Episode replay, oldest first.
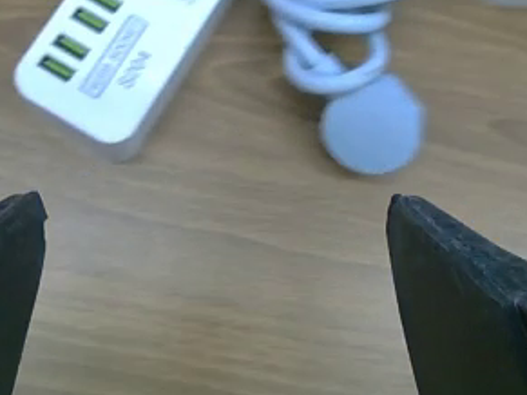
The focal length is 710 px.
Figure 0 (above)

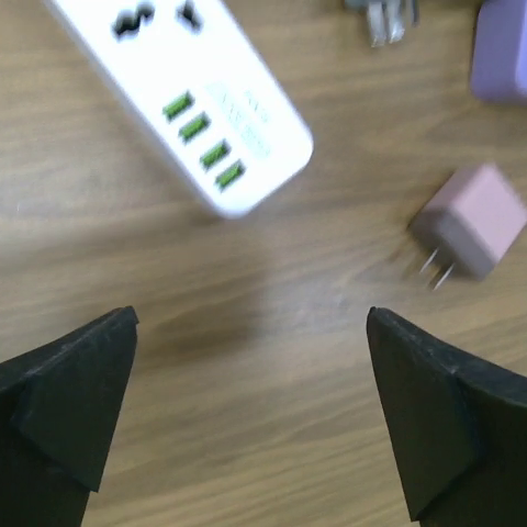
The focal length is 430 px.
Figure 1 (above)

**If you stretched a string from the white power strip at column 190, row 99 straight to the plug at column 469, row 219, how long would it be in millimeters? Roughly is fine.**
136 millimetres

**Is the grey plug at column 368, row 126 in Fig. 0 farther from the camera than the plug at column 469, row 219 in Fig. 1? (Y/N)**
Y

